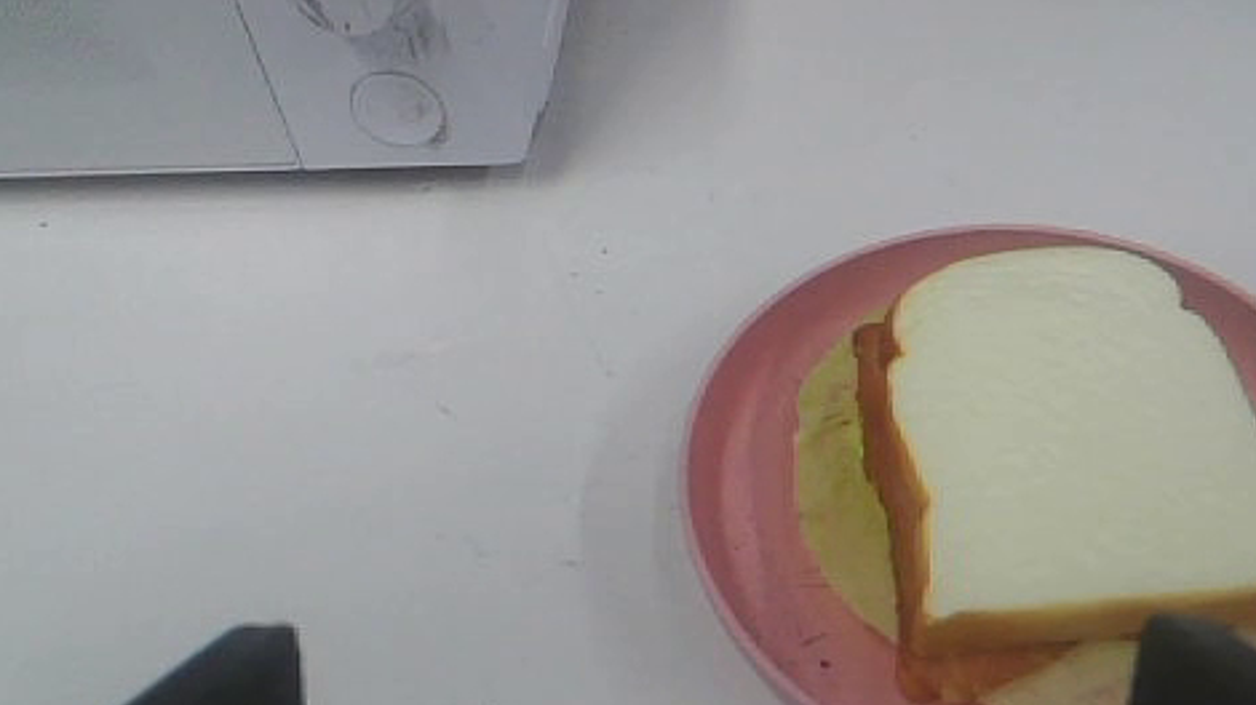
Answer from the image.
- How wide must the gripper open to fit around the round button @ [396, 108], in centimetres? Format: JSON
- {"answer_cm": 3.5}
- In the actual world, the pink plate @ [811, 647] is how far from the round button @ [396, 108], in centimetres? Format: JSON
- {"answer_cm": 26.3}
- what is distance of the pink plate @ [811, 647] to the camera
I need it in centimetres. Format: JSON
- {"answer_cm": 39.4}
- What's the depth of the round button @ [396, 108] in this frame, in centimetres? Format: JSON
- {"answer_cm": 51.0}
